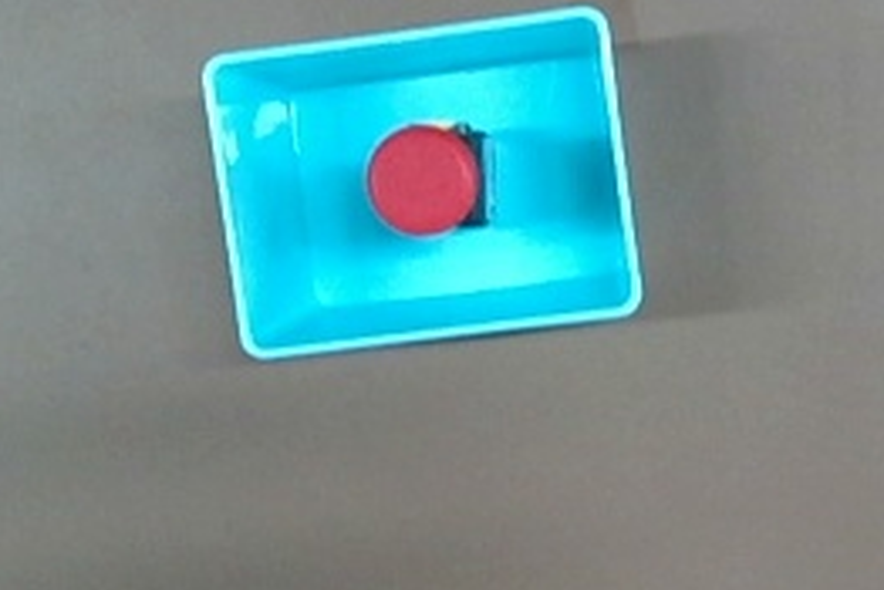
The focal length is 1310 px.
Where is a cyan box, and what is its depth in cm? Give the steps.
Pixel: (450, 321)
Edge pixels: (225, 212), (626, 159)
Span in pixels = sqrt((626 - 225)**2 + (212 - 159)**2) = 404 px
True span ~ 15.7 cm
Distance from the camera = focal length * true span / span in pixels = 1310 * 15.7 / 404 = 50.9 cm
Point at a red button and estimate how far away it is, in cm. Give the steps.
Pixel: (423, 177)
Edge pixels: (366, 180), (484, 180)
Span in pixels = 484 - 366 = 118 px
True span ~ 4.1 cm
Distance from the camera = focal length * true span / span in pixels = 1310 * 4.1 / 118 = 45.5 cm
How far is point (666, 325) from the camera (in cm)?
53.0
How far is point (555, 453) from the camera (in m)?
0.535
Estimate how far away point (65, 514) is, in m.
0.544
